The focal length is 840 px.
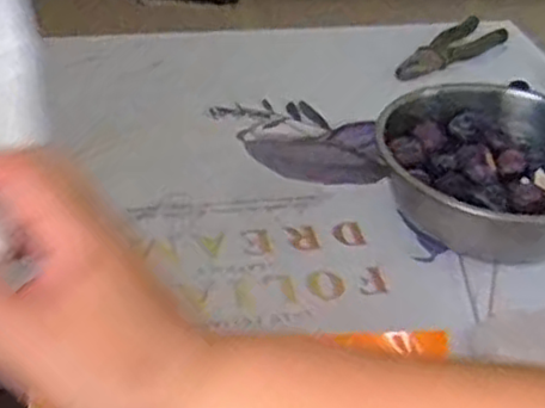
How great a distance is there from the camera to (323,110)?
3.964ft

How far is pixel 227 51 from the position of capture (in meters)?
1.189

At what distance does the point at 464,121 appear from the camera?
820mm

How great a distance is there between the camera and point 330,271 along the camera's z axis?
714 millimetres

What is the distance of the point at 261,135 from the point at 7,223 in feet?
1.994

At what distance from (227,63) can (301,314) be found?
2.000 ft

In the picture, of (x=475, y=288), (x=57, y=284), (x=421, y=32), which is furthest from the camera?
(x=421, y=32)

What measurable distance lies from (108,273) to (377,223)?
1.586ft

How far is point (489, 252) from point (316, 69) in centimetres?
52.2

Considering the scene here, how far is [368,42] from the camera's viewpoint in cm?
113.4

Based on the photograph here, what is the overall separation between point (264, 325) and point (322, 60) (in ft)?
1.920

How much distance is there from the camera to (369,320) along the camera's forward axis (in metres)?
0.664

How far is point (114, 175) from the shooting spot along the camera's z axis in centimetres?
85.2

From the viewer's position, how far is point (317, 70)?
1172mm

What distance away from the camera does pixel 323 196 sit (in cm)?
79.9

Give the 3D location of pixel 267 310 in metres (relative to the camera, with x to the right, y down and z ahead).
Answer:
(-0.004, 0.086, 0.673)

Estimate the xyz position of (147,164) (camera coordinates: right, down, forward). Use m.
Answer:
(-0.128, -0.041, 0.861)

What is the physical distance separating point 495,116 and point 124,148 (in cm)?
37.4

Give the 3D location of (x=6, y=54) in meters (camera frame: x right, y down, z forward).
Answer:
(-0.122, -0.069, 0.386)

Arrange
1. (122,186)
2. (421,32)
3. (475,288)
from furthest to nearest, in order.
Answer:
(421,32) → (122,186) → (475,288)

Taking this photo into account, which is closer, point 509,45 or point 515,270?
point 515,270

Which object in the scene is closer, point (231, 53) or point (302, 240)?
point (302, 240)

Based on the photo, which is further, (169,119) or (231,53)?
(231,53)
